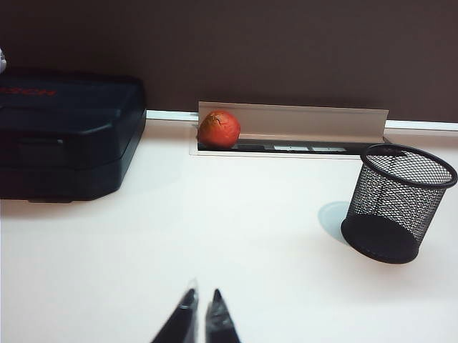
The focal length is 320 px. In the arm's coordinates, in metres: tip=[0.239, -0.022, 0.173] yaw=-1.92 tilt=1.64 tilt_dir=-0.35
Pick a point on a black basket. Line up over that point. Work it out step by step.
Black basket: pixel (403, 182)
Spot straight below the gripper: below the image
Error right in the image ≈ 0.161 m
Error up in the image ≈ 0.195 m
Image right, in the arm's axes = (cos(yaw), sin(yaw)) = (cos(-1.92), sin(-1.92)) = (-0.342, -0.940)
Image up, in the arm's axes = (-sin(yaw), cos(yaw)) = (0.940, -0.342)
Move = error right × image right + error up × image up = 0.161 × (-0.342, -0.940) + 0.195 × (0.940, -0.342) = (0.128, -0.218) m
Goal = tip + move = (0.239, -0.022) + (0.128, -0.218) = (0.367, -0.240) m
Length of the move = √(0.128² + (-0.218)²) = 0.253 m
Already lined up (within 0.02 m)? 0.253 ≥ 0.02, so no
